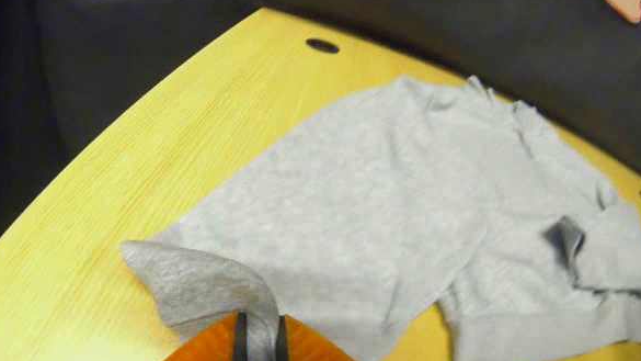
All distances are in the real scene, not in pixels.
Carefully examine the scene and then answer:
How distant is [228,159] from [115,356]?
18.0cm

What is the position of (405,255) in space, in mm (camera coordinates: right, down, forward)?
(62, 60, 242)

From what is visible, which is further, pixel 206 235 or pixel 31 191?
pixel 31 191

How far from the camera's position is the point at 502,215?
30.4 centimetres

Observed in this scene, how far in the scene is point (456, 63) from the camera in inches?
23.63

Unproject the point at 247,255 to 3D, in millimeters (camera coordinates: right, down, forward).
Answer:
(-43, 51, 202)

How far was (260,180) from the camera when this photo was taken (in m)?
0.25

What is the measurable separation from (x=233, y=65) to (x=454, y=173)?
278 millimetres

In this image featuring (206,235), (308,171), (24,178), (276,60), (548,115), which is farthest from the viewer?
(548,115)

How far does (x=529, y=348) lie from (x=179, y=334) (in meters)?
0.25

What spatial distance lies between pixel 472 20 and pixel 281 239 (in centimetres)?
56.4

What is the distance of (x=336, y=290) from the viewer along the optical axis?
8.05 inches

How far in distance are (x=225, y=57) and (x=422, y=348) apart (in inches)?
15.50

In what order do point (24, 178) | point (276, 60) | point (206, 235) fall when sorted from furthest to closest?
1. point (24, 178)
2. point (276, 60)
3. point (206, 235)

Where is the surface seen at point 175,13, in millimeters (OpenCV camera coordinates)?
(-241, -333, 510)

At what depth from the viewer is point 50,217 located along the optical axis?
17.3cm

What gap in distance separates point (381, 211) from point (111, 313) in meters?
0.20

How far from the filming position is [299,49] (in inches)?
18.34

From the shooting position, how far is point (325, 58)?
466mm

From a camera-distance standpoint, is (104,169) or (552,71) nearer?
(104,169)

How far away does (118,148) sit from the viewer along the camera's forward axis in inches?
9.20

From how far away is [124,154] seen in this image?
9.16 inches

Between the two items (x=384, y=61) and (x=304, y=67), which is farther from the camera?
(x=384, y=61)
